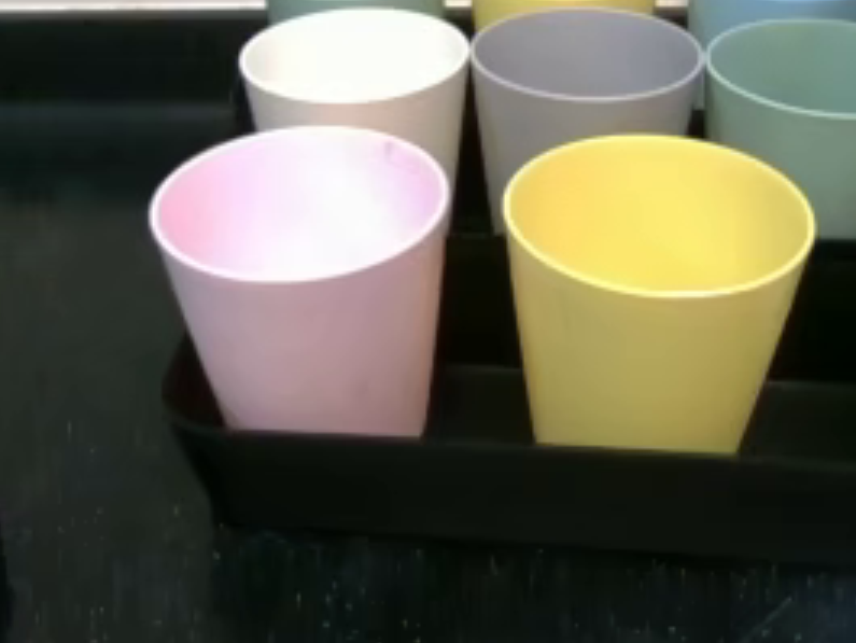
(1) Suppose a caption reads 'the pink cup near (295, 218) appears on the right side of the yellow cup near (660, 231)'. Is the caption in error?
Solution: Yes
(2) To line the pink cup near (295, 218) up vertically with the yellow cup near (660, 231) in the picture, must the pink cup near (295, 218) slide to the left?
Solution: No
